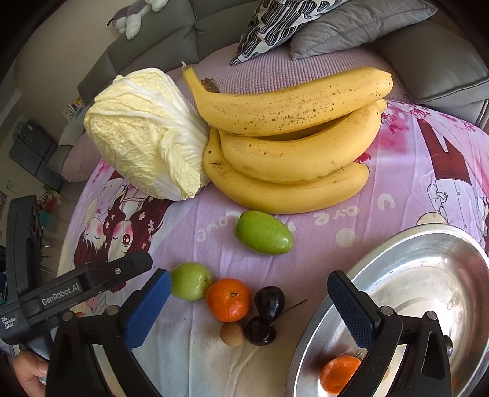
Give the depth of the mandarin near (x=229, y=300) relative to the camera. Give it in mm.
144 mm
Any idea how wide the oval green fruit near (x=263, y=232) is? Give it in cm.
3.5 cm
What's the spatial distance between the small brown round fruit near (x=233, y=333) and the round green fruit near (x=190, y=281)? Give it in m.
0.063 m
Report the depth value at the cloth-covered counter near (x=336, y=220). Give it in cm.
16.8 cm
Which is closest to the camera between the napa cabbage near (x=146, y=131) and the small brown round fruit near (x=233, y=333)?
the napa cabbage
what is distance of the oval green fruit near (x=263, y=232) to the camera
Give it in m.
0.160 m
